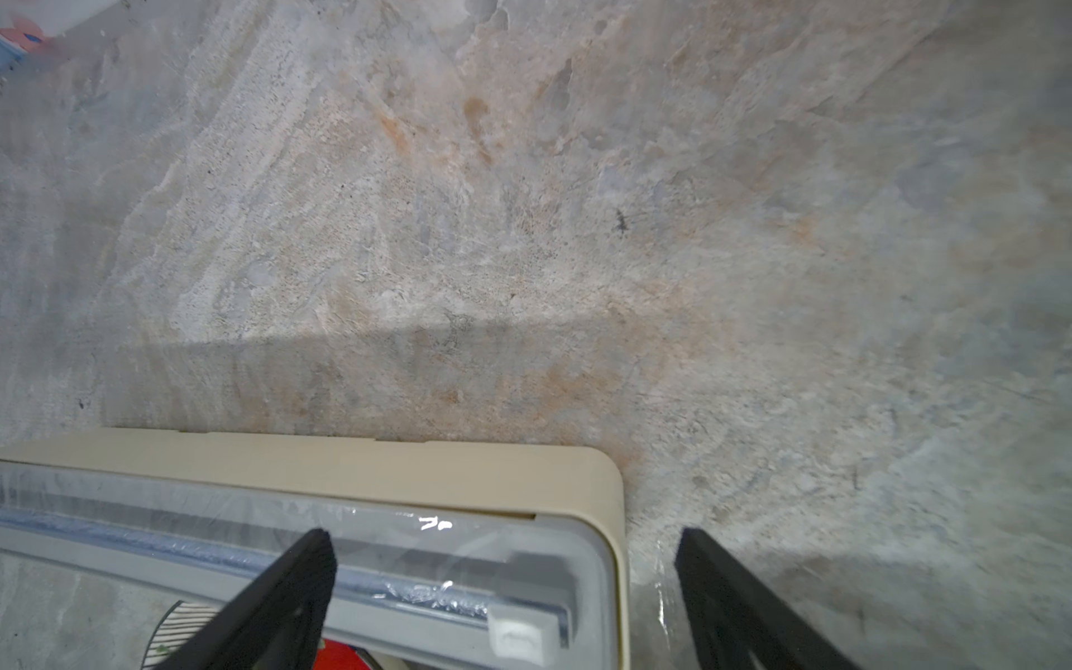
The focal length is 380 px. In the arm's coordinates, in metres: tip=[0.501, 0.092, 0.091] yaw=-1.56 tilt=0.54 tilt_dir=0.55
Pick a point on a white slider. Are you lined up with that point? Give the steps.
White slider: pixel (517, 635)
Going straight down, the gripper lands at: (528, 524)
Error right in the picture: about 0.000 m
Error up in the picture: about -0.025 m
Picture right, in the arm's axes = (cos(yaw), sin(yaw)) = (cos(-1.56), sin(-1.56)) = (0.011, -1.000)
Picture up, in the arm's axes = (-sin(yaw), cos(yaw)) = (1.000, 0.011)
Move = error right * picture right + error up * picture up = 0.000 * (0.011, -1.000) + (-0.025) * (1.000, 0.011) = (-0.025, 0.000) m
Target = tip + move = (0.501, 0.092) + (-0.025, 0.000) = (0.476, 0.092) m
Length of the move = sqrt((-0.025)^2 + 0.000^2) = 0.025 m
Lined up (within 0.02 m)? 0.025 >= 0.02, so no
